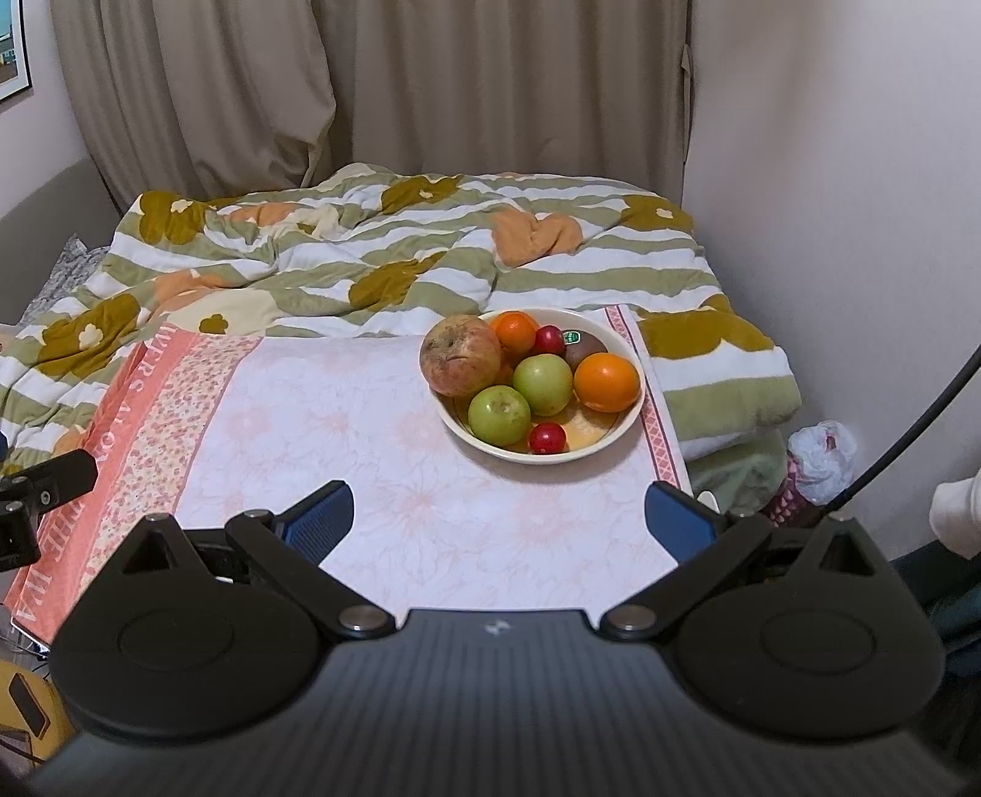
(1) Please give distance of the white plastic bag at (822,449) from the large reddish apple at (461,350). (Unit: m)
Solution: approx. 0.713 m
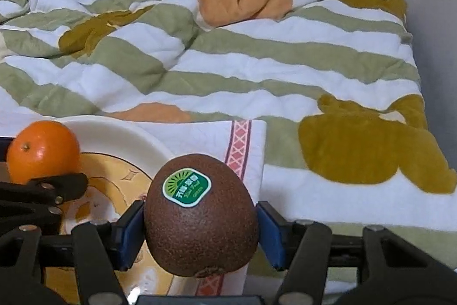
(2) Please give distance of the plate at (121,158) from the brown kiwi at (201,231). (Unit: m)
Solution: approx. 0.154 m
